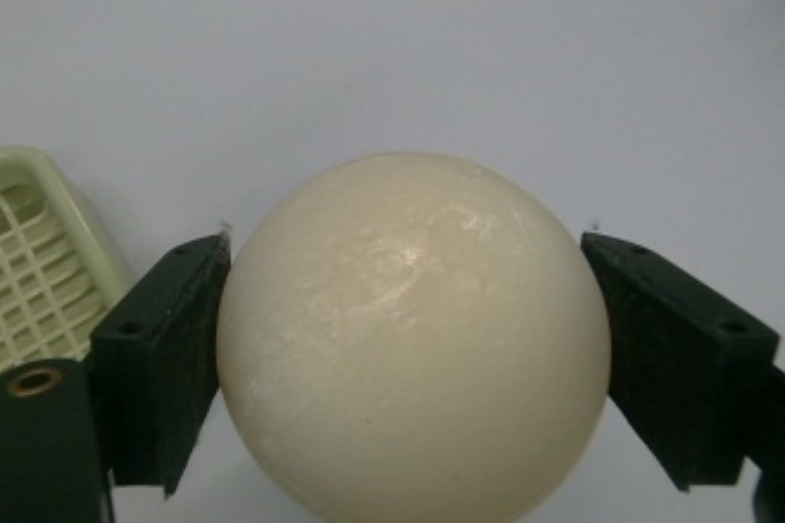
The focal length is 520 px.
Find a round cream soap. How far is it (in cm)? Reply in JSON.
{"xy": [415, 331], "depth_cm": 7.3}
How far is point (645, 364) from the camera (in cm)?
7.9
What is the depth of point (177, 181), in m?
0.227
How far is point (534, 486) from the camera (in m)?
0.074
